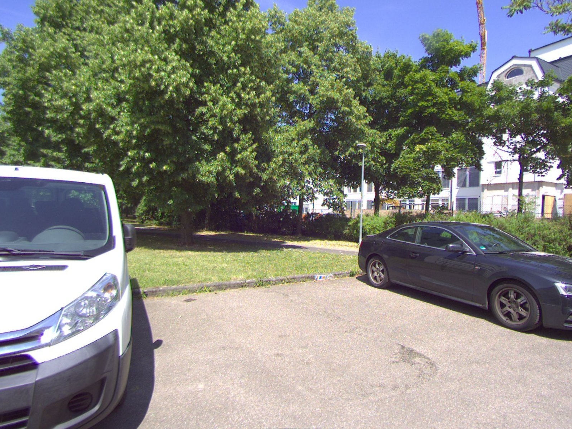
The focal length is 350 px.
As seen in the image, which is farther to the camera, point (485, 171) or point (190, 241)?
point (485, 171)

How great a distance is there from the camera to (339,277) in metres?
7.90

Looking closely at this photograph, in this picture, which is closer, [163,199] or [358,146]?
[163,199]

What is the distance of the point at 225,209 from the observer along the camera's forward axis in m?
24.8

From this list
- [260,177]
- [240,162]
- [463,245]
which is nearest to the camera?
[463,245]

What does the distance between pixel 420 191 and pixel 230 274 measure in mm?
11173

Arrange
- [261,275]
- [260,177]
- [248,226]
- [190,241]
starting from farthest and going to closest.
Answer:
[248,226] > [190,241] > [260,177] > [261,275]

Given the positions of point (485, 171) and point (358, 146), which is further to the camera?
point (485, 171)

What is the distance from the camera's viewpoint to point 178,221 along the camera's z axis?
45.1 feet

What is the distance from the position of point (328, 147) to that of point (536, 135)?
33.2 feet

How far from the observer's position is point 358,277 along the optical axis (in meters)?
7.91

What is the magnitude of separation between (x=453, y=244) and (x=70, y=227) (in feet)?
17.3

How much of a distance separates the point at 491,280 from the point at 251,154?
7736 millimetres

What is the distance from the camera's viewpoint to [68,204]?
381 centimetres

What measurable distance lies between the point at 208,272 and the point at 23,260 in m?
5.21

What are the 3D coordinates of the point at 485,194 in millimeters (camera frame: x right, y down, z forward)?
(25671, -2469, 44929)

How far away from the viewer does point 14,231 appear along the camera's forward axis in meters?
3.73

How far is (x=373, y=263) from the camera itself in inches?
286

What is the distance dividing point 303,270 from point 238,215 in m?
20.2

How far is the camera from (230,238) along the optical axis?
56.3 ft

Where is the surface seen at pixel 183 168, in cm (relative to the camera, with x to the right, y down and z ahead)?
(-347, -150, 1200)

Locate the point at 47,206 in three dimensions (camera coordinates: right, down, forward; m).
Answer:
(-3.05, -0.10, 4.56)

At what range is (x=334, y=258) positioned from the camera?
1034 cm
